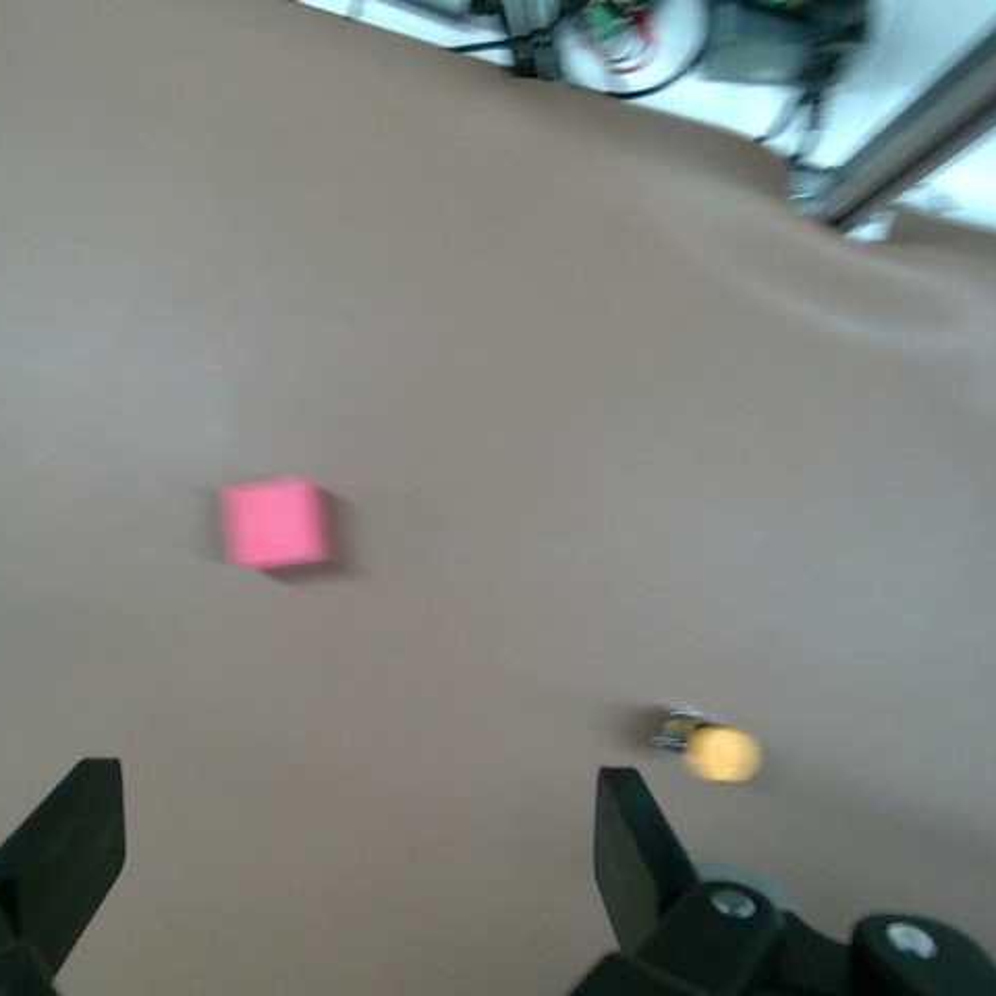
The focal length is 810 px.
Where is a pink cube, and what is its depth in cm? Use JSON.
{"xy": [277, 530], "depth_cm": 59.2}
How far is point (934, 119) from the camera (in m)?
0.472
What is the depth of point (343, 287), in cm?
65.9
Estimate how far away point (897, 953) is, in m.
0.093
